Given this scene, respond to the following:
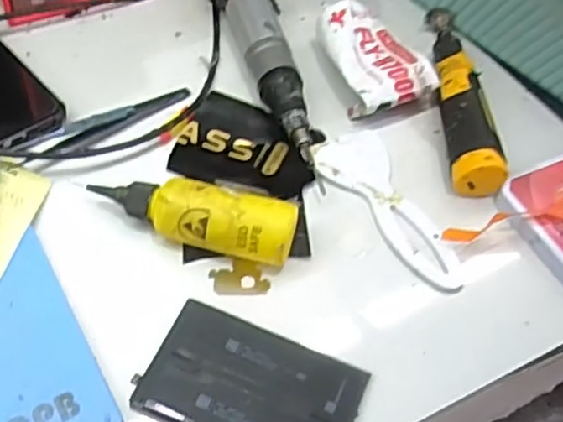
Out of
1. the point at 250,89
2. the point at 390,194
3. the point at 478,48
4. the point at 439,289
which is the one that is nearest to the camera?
the point at 439,289

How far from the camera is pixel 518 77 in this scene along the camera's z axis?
51.1 cm

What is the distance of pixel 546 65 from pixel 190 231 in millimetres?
286

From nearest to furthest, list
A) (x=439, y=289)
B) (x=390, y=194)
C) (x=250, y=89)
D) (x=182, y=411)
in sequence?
(x=182, y=411), (x=439, y=289), (x=390, y=194), (x=250, y=89)

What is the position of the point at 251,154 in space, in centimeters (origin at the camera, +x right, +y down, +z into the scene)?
(-2.0, -3.6, 44.0)

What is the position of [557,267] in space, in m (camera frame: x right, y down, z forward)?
(0.156, 0.032, 0.399)

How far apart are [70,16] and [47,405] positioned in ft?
1.050

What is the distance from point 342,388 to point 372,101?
19.6cm

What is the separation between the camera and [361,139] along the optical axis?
45.5cm

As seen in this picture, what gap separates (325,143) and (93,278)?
0.581 ft

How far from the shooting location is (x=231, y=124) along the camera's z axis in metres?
0.455

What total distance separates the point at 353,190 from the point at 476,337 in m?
0.113

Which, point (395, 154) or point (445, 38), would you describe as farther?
point (445, 38)

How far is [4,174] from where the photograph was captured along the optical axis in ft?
1.293

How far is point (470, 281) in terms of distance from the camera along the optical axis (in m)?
0.390

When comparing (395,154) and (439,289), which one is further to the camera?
(395,154)

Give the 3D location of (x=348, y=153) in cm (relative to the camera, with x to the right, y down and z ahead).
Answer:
(4.3, -3.7, 44.7)

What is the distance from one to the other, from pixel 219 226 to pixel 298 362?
0.084 m

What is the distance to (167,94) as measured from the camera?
1.512 ft

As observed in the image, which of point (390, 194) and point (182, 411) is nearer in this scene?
point (182, 411)

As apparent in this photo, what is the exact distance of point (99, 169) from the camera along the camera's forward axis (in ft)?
1.377

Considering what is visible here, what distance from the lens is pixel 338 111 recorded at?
472 mm

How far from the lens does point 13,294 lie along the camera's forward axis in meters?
0.351
